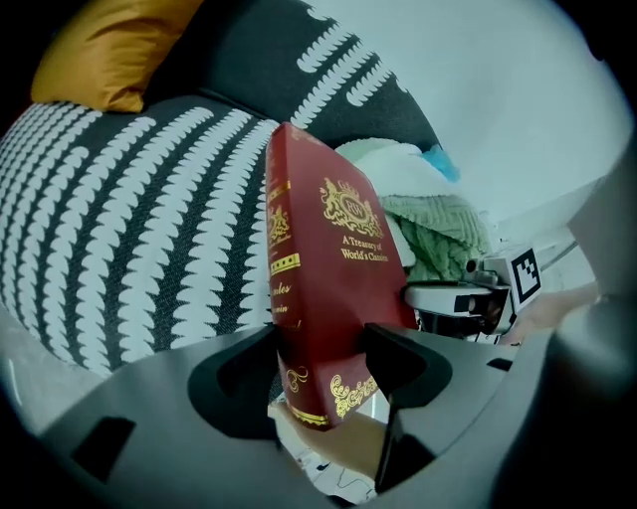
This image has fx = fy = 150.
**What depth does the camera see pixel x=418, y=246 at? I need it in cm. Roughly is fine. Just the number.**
30

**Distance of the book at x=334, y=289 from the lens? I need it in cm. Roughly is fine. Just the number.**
9

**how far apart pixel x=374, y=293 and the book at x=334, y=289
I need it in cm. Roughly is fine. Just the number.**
4

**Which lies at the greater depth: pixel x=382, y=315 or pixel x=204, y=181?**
pixel x=204, y=181

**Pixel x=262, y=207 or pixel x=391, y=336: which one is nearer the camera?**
pixel x=391, y=336

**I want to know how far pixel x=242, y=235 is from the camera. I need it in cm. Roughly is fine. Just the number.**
18

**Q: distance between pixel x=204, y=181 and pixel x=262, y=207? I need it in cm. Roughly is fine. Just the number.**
9

